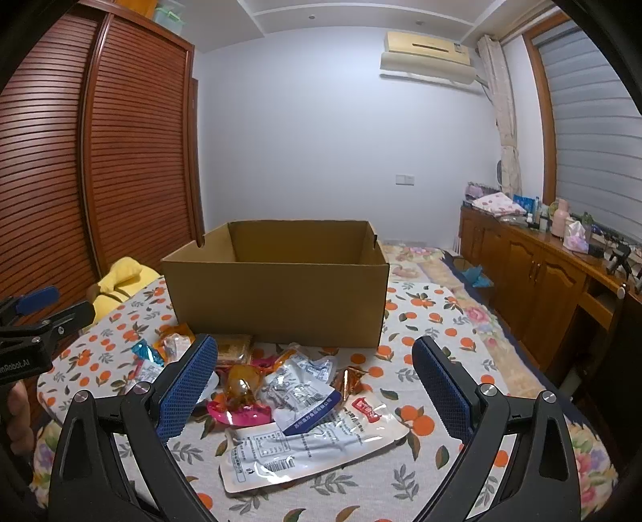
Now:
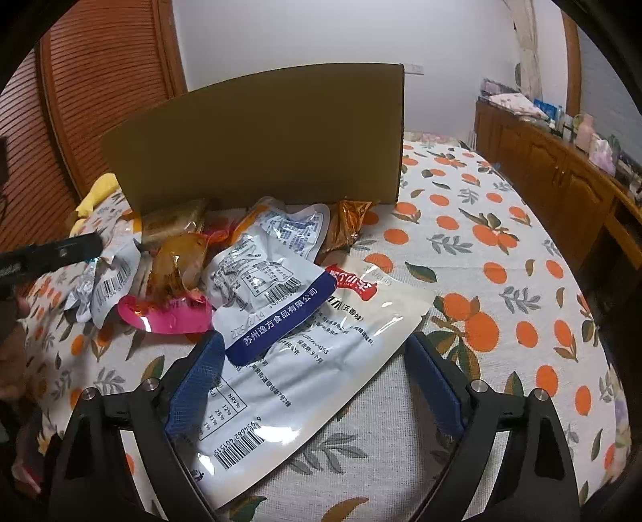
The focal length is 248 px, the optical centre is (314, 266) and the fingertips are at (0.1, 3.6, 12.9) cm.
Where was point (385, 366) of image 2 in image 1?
[368, 455]
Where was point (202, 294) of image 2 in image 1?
[262, 402]
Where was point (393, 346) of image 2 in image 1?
[373, 448]
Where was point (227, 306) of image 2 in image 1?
[281, 408]
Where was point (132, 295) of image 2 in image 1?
[215, 400]
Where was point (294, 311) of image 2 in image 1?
[320, 410]
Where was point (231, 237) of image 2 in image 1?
[273, 367]
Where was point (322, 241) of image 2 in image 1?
[331, 378]
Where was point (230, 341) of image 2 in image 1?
[286, 426]
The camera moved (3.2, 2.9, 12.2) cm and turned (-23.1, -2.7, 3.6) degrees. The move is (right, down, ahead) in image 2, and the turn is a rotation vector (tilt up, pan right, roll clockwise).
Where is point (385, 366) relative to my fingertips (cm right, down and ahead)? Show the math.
In image 1: (368, 455)
Lens distortion: too large to triangulate
Depth by eye ≈ 11.3 cm
Right of the camera ≈ 3.6 cm
Down from the camera ≈ 5.0 cm
From the fingertips = (right, down, depth) − fingertips = (3.6, 5.0, 11.3) − (0.1, 3.6, 12.9) = (3.5, 1.4, -1.6) cm
Between the fingers? maybe
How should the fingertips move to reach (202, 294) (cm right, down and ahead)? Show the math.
In image 1: (262, 402)
Lens distortion: noticeable, but triangulation still works here
Without the rotation = (262, 402) rotated by (23.1, 2.7, -3.6) degrees = (284, 292)
Disparity in x = 284 − 202 = 82 px
Pixels from centre = 284 − 314 = -30 px
Depth = (focal length × move right − pixels from centre × move ahead) / disparity = (248 × 3.2 − (-30) × 12.2) / 82 = (793.6 − (-366)) / 82 = 1159.6 / 82 = 14.1 cm
Right of the camera ≈ -6.9 cm
Down from the camera ≈ 1.7 cm
From the fingertips = (right, down, depth) − fingertips = (-6.9, 1.7, 14.1) − (0.1, 3.6, 12.9) = (-7.0, -1.9, 1.2) cm
Between the fingers? no
